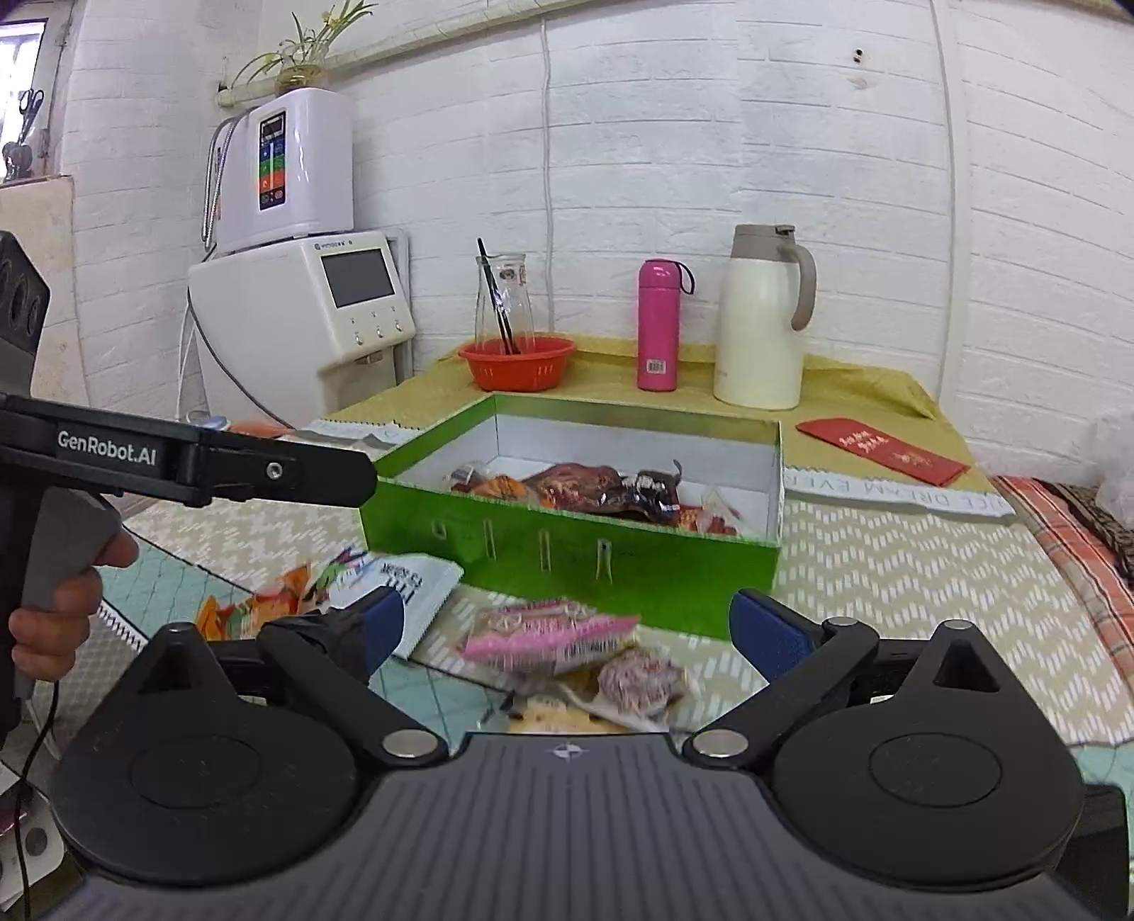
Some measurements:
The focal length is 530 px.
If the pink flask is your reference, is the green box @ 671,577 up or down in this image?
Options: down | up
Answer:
down
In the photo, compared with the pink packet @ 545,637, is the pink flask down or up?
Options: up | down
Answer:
up
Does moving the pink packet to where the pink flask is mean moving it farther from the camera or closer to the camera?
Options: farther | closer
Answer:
farther
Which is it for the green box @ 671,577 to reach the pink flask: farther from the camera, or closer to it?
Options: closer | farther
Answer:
farther
